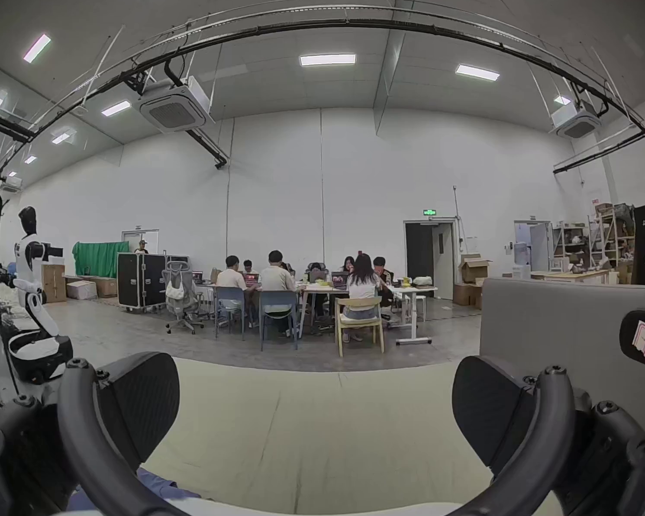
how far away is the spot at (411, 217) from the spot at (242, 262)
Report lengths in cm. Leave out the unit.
464
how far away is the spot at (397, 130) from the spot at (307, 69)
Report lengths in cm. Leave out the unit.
307
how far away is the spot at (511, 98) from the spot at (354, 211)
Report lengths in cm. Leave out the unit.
608
